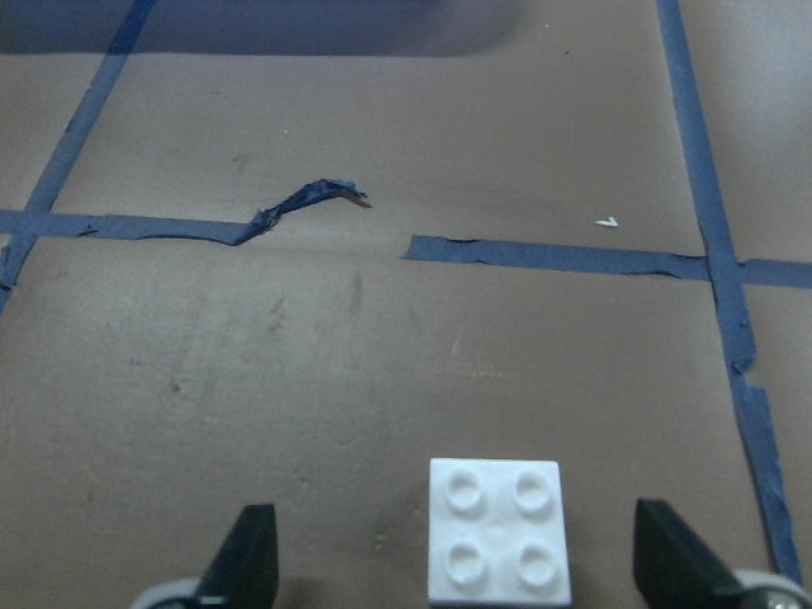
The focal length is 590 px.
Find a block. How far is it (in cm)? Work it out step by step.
Position in the image: (497, 539)
Opposite edges: (430, 531), (563, 533)
Size in the image = √((563 − 430)² + (533 − 531)²) = 133 px
Physical size ≈ 3.1 cm
Distance from the camera = focal length × physical size / size in the image = 590 × 3.1 / 133 = 13.8 cm
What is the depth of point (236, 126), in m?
0.232
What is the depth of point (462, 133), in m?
0.228
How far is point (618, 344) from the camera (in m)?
0.182
